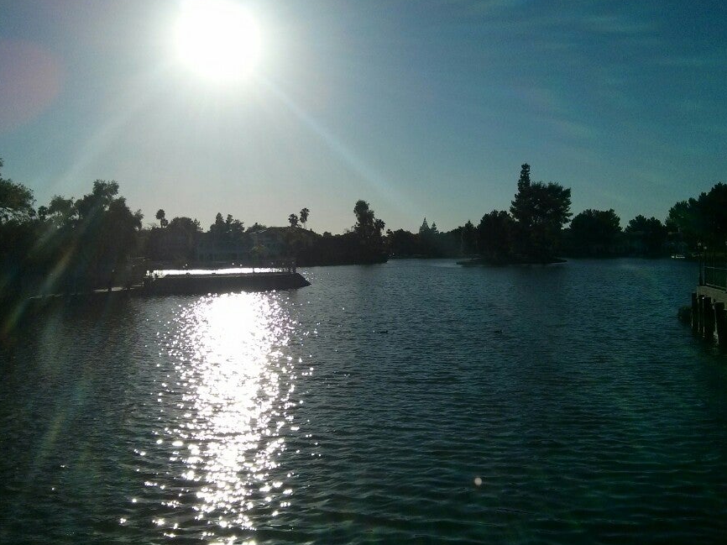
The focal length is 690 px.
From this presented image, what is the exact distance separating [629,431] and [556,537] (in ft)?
23.3

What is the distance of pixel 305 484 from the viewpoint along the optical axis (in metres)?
13.9

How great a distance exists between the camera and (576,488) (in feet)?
43.8

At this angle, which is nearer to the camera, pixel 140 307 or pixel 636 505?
pixel 636 505

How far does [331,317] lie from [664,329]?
23.6 metres

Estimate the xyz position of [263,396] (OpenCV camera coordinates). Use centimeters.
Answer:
(-333, 413, 2305)

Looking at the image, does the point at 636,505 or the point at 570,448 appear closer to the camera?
the point at 636,505

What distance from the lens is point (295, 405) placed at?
845 inches

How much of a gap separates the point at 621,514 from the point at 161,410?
14.0 meters

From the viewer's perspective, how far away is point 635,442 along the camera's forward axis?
53.4 ft

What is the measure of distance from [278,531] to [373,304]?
5270cm

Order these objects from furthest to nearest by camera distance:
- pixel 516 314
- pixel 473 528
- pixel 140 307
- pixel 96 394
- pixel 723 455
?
pixel 140 307 > pixel 516 314 > pixel 96 394 > pixel 723 455 > pixel 473 528

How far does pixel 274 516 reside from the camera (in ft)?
40.3

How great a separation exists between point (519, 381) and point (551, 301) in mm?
41568

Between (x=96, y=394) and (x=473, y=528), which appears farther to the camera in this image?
(x=96, y=394)

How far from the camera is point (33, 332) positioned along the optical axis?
46088 millimetres

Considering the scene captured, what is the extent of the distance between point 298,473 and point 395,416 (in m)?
5.17

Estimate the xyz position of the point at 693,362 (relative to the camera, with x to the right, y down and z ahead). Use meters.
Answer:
(13.22, 3.60, 27.88)

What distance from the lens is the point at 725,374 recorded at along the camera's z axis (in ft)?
81.4

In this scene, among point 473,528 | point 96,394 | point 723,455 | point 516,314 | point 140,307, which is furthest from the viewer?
point 140,307

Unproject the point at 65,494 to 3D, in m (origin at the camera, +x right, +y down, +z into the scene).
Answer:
(-5.94, 4.42, 13.83)

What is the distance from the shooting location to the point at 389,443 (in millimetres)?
16681

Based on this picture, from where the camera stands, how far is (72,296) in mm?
77868
